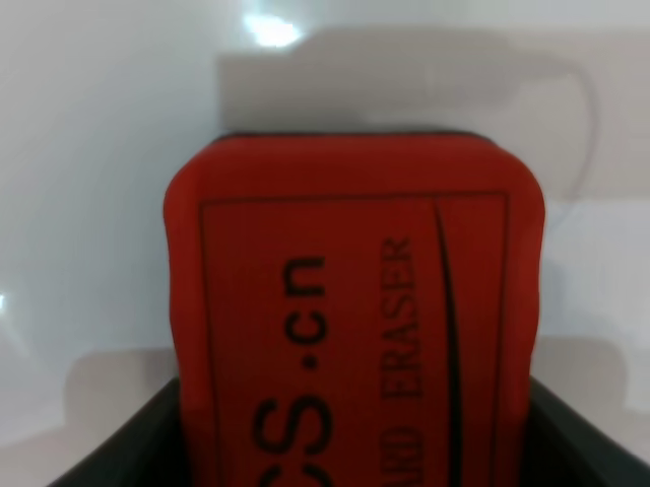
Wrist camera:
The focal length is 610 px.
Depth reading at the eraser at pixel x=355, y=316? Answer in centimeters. 9.7cm
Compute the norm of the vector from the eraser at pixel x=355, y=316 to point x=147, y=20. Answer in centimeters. 6.1cm
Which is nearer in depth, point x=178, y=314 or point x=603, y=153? point x=178, y=314
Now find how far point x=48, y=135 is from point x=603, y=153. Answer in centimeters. 10.3cm
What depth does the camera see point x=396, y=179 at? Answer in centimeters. 9.3cm
